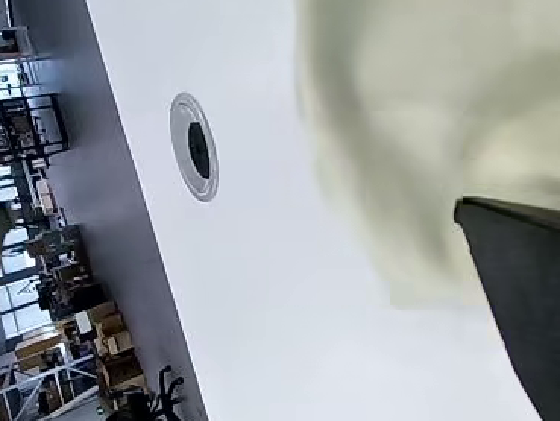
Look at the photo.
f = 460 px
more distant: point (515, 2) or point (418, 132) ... point (418, 132)
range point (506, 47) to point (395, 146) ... 3.9 centimeters
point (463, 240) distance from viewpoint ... 11.4 centimeters
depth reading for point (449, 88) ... 10.9 centimeters
